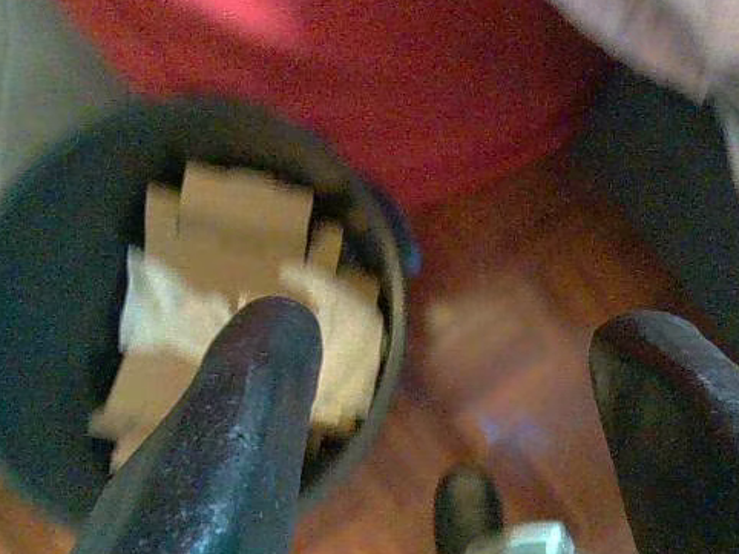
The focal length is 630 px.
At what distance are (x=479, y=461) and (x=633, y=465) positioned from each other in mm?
571

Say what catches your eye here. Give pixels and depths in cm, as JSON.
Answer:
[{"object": "bin", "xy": [13, 243], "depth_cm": 42.2}]

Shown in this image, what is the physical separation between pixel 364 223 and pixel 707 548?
0.390m

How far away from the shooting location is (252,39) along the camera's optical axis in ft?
1.205

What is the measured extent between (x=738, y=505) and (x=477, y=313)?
607mm

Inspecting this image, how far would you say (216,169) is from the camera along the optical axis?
1.557 feet

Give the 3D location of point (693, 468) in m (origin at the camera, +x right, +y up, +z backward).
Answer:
(0.038, -0.022, -0.068)

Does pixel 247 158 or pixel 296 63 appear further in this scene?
pixel 247 158

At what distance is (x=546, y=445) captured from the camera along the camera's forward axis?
0.621 meters

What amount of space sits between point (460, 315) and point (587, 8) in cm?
37.1

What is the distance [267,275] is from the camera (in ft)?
1.691

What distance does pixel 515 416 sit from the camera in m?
0.633

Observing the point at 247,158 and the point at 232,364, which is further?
the point at 247,158

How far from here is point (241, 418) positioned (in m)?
0.068

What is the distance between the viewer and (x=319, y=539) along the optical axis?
24.66 inches

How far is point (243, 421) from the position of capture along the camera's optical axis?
67 millimetres

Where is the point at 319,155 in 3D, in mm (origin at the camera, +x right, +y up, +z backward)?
(-33, 80, -419)

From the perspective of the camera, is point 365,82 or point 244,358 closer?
point 244,358
